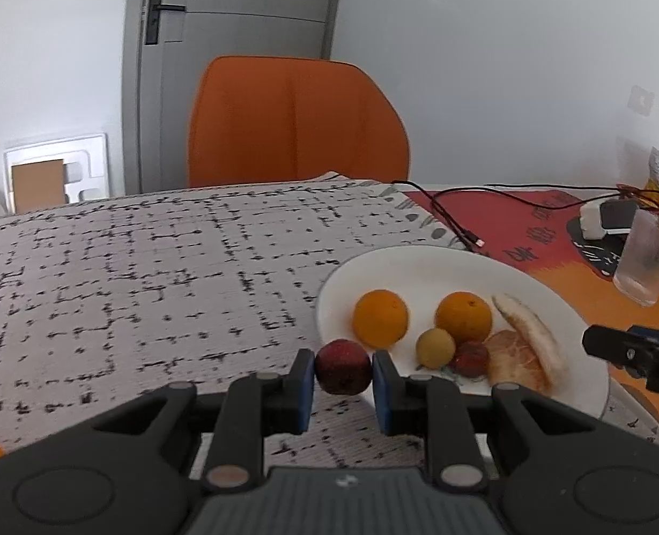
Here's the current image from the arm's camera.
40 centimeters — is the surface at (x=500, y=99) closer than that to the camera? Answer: no
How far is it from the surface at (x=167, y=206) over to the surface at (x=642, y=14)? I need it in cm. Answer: A string stretched from the surface at (x=167, y=206) to the surface at (x=642, y=14) would measure 93.0 centimeters.
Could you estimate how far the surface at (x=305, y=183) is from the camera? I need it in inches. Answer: Along the camera's viewing axis, the surface at (x=305, y=183) is 20.7 inches out.
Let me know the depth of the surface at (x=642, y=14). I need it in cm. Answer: The surface at (x=642, y=14) appears at a camera distance of 49.1 centimeters.
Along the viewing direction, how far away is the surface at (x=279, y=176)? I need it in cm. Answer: In camera coordinates, the surface at (x=279, y=176) has a depth of 76.6 centimeters.
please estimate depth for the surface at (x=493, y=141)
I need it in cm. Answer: From the lens, the surface at (x=493, y=141) is about 95.9 centimeters away.
